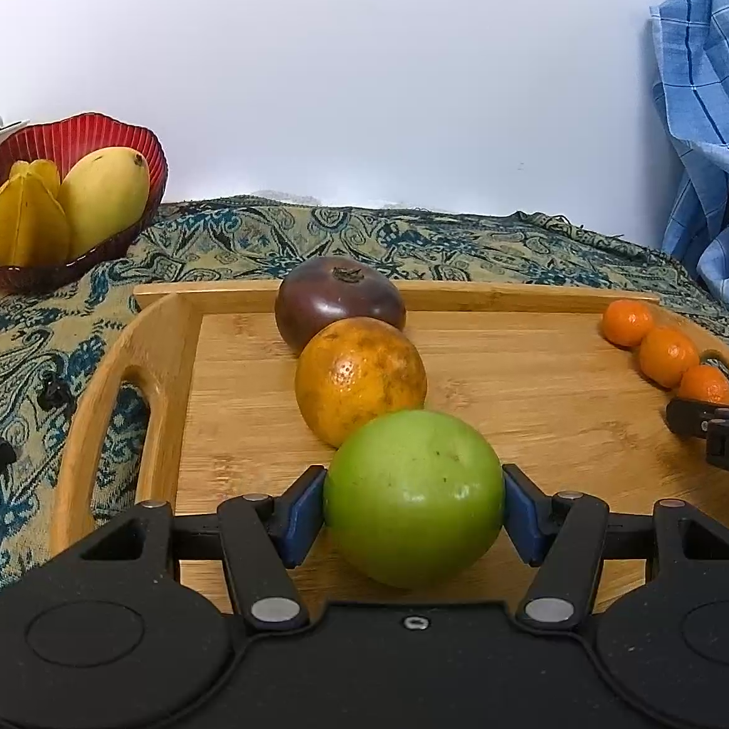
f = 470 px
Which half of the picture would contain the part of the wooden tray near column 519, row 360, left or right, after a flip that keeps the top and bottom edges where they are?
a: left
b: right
a: left
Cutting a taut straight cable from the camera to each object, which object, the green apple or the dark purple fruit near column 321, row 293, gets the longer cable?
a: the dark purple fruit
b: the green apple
a: the dark purple fruit
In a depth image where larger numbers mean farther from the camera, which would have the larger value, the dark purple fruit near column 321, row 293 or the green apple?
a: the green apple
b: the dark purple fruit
b: the dark purple fruit
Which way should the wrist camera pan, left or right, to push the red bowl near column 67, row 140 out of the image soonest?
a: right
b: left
a: right
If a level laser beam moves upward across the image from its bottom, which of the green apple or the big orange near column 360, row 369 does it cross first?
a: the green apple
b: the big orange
a: the green apple
